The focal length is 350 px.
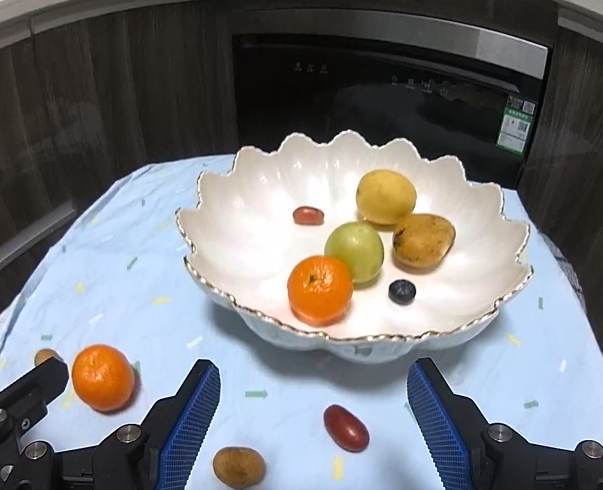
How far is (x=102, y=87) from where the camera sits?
0.48m

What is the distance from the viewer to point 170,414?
3.18 inches

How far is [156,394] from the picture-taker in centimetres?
20.3

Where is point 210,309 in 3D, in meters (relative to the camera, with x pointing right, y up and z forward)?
(-0.072, -0.050, 0.264)

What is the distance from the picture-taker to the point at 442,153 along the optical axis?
515 millimetres

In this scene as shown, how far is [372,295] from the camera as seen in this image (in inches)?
10.57

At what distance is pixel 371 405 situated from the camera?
0.20m

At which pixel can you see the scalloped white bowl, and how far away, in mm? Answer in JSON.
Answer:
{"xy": [224, 245], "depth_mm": 285}

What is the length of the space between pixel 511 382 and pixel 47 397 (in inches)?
10.96

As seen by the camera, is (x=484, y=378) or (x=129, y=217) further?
(x=129, y=217)

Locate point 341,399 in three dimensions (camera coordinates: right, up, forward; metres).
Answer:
(0.025, -0.098, 0.205)

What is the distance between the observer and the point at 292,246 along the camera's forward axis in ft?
1.04

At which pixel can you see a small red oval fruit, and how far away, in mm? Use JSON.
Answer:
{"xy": [345, 427], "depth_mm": 176}

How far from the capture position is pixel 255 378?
21.8 cm

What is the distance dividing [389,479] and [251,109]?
705mm

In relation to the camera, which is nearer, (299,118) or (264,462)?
(264,462)

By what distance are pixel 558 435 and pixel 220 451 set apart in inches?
8.65

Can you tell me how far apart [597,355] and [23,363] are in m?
0.48

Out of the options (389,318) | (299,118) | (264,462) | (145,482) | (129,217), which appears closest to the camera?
(145,482)
